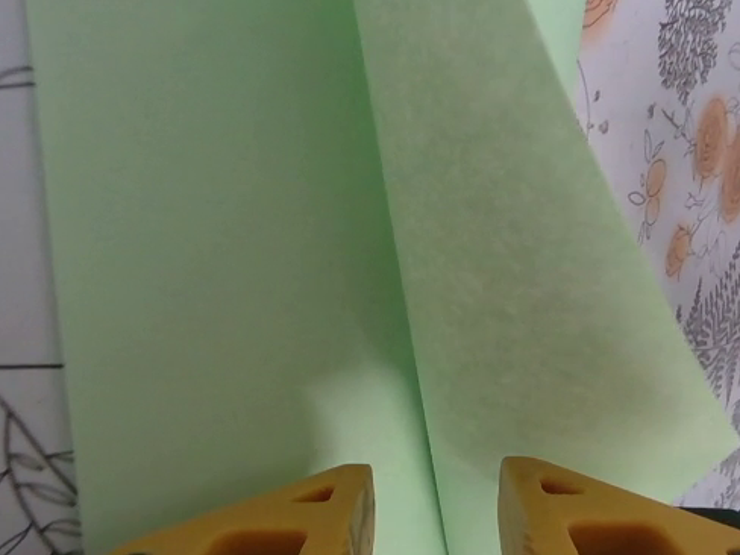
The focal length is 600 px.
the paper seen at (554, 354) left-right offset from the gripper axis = Right: 2 cm
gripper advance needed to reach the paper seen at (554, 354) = 1 cm
